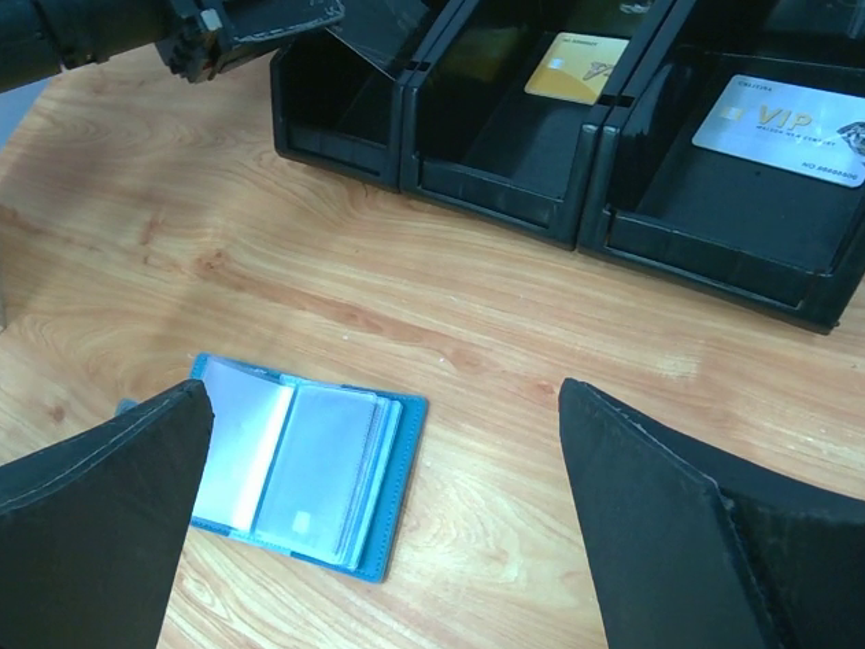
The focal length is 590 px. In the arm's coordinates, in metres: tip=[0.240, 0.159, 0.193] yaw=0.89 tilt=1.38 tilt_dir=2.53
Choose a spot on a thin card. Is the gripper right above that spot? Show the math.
Thin card: at (819, 133)
Where the gripper would land: (507, 519)
Error right in the picture ≈ 0.190 m
Error up in the picture ≈ 0.183 m
Picture right, in the arm's axes = (cos(yaw), sin(yaw)) = (cos(0.89), sin(0.89)) = (0.629, 0.777)
Picture up, in the arm's axes = (-sin(yaw), cos(yaw)) = (-0.777, 0.629)
Move = error right × picture right + error up × picture up = 0.190 × (0.629, 0.777) + 0.183 × (-0.777, 0.629) = (-0.023, 0.263) m
Target = tip + move = (0.240, 0.159) + (-0.023, 0.263) = (0.217, 0.422) m
Length of the move = √((-0.023)² + 0.263²) = 0.264 m
Lined up (within 0.02 m)? 0.264 ≥ 0.02, so no
